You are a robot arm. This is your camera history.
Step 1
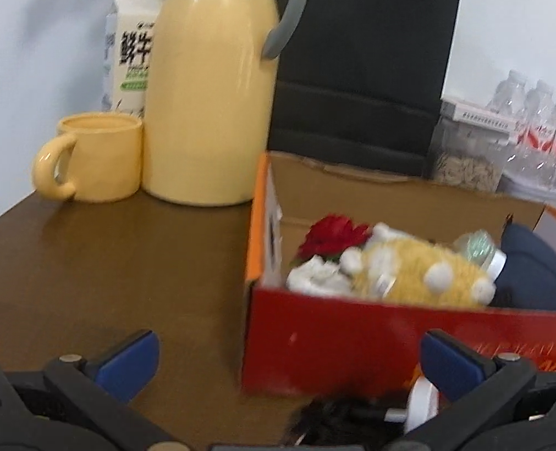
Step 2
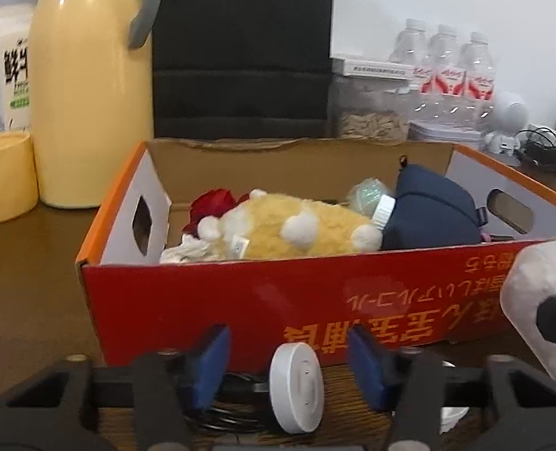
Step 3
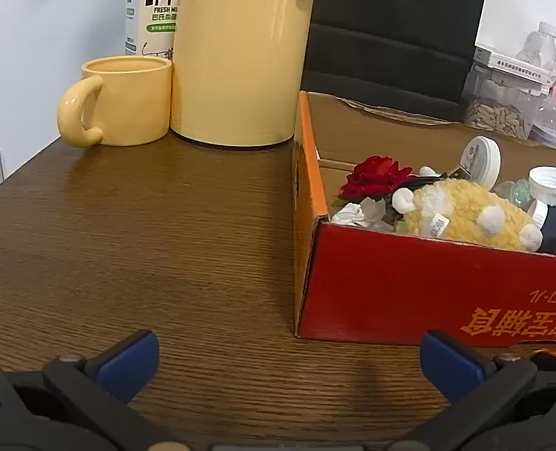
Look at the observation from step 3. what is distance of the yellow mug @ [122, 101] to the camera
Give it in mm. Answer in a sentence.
In camera coordinates, the yellow mug @ [122, 101] has a depth of 354 mm.
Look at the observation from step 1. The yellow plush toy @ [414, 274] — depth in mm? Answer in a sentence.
Looking through the camera, the yellow plush toy @ [414, 274] is about 210 mm away.
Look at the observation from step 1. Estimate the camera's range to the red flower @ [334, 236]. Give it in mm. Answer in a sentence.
The estimated depth of the red flower @ [334, 236] from the camera is 314 mm.
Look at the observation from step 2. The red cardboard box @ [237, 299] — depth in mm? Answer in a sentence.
Relative to the camera, the red cardboard box @ [237, 299] sits at a depth of 171 mm.
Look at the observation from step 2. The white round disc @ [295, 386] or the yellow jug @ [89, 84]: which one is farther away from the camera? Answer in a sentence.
Seen from the camera, of the white round disc @ [295, 386] and the yellow jug @ [89, 84] the further one is the yellow jug.
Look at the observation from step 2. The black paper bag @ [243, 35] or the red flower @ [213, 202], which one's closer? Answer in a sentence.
Of the red flower @ [213, 202] and the black paper bag @ [243, 35], the lower depth value goes to the red flower.
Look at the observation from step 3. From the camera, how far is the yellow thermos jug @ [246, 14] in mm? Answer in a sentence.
The depth of the yellow thermos jug @ [246, 14] is 335 mm.
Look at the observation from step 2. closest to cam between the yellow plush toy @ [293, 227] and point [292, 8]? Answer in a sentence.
Between the yellow plush toy @ [293, 227] and point [292, 8], the lens is nearest to the yellow plush toy @ [293, 227].
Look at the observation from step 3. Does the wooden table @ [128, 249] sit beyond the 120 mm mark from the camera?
Yes
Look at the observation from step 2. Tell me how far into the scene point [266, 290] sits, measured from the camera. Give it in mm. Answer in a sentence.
The distance between the camera and point [266, 290] comes out to 171 mm.
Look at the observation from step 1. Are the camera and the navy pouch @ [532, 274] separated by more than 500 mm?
No
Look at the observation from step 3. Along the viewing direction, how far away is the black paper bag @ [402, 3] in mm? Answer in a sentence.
The depth at the black paper bag @ [402, 3] is 443 mm.
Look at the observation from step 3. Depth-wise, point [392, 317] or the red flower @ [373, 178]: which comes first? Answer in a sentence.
Checking point [392, 317] against the red flower @ [373, 178], the one with less depth is point [392, 317].
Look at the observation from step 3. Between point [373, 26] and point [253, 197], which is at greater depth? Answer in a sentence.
Of point [373, 26] and point [253, 197], the one with the larger depth is point [373, 26].
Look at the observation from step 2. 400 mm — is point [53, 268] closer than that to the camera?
Yes
